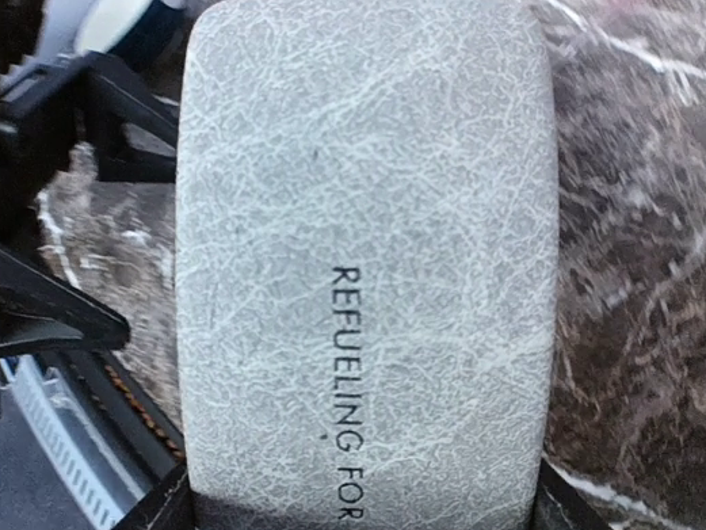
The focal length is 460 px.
Prompt: between the point at (583, 273) and the point at (502, 332) which is further from camera
Response: the point at (583, 273)

Prompt: I'm checking: the point at (128, 161) further than 10 centimetres from the camera? (yes/no)
Response: yes

Prompt: Could you figure out which of the point at (537, 35) and the point at (644, 229) is farther away?
Response: the point at (644, 229)

Prompt: What's the distance from my viewpoint to the point at (313, 338)? Answer in centimeters. Spell it out.
Response: eight centimetres

Prompt: What's the depth to the point at (579, 391)? Answer in centimeters. Spell it out.
Response: nineteen centimetres

Prompt: Q: distance between the point at (502, 332) and the point at (128, 161)? Answer in centimeters. Spell it out.
Response: twenty centimetres

Prompt: Quick check: how far is the point at (583, 273) from the point at (537, 35)? Answer in centimeters. Spell it out.
Response: sixteen centimetres

